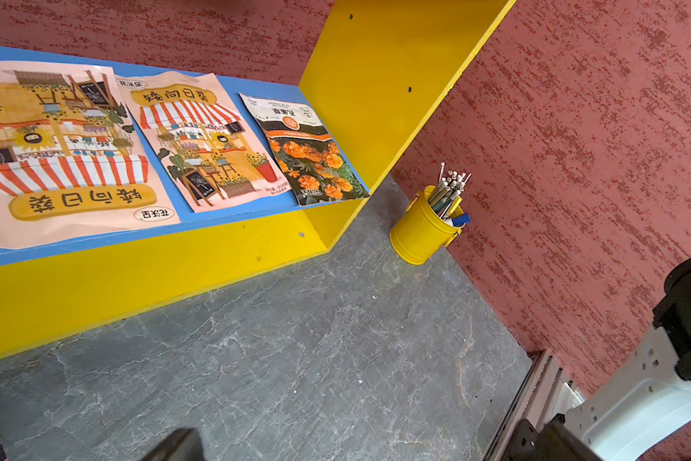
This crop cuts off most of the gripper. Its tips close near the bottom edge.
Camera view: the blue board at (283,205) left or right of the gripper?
Pretty sure it's left.
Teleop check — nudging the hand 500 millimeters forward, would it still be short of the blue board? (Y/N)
N
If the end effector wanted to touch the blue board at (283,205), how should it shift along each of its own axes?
Move 91 millimeters left, 47 millimeters down and 294 millimeters forward.
